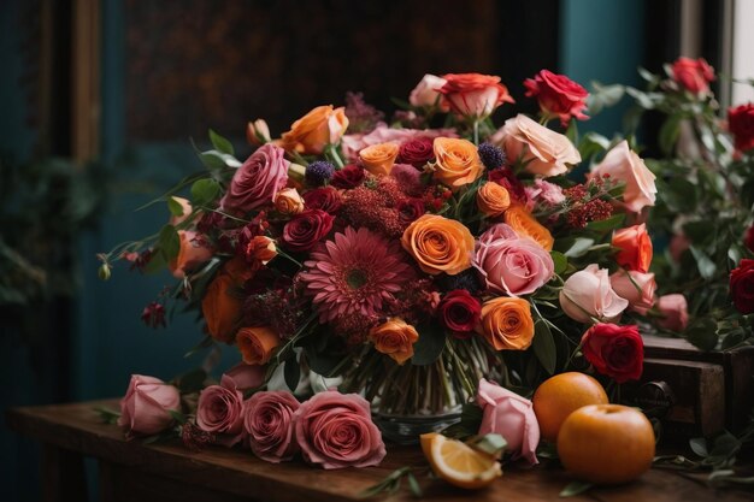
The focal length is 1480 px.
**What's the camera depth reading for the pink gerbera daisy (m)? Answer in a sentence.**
The picture puts the pink gerbera daisy at a depth of 1.19 metres.

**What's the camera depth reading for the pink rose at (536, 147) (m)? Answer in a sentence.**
The picture puts the pink rose at (536, 147) at a depth of 1.24 metres.

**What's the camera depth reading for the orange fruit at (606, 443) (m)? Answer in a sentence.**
The picture puts the orange fruit at (606, 443) at a depth of 1.09 metres.

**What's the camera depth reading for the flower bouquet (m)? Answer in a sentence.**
The picture puts the flower bouquet at a depth of 1.19 metres.

